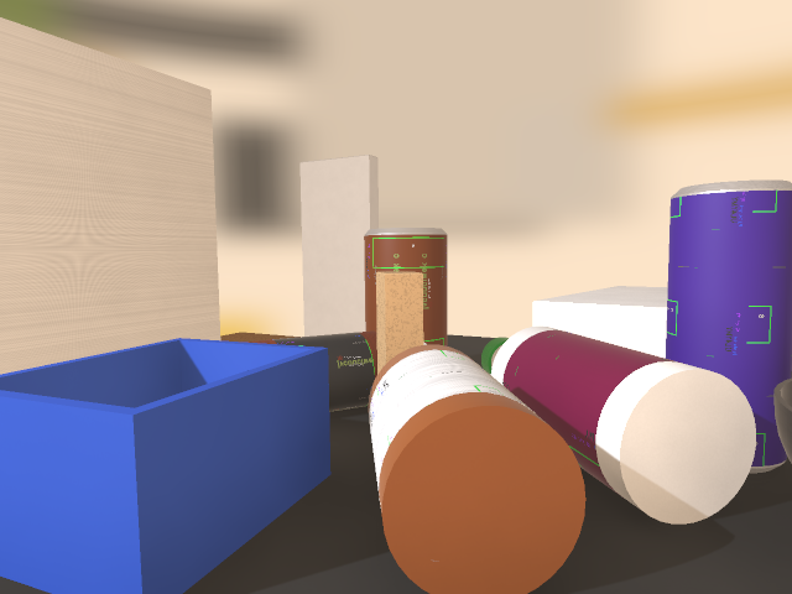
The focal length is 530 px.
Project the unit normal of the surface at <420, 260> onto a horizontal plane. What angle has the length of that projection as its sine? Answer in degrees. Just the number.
90
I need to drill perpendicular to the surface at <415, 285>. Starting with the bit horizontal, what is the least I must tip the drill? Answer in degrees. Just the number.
0
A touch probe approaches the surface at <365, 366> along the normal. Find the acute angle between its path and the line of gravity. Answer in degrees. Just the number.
74
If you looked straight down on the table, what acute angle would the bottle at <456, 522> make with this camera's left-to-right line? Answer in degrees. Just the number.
85
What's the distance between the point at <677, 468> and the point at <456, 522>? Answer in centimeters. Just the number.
10
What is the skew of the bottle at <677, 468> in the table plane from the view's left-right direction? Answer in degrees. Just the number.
78
